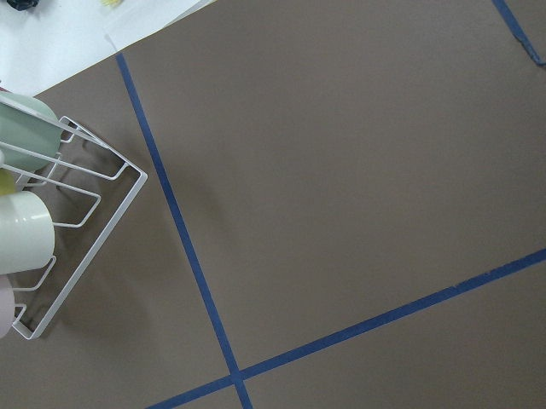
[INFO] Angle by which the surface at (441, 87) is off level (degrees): 0
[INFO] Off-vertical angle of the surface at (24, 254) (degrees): 24
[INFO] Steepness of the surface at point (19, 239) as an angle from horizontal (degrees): 58
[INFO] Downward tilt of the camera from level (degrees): 77
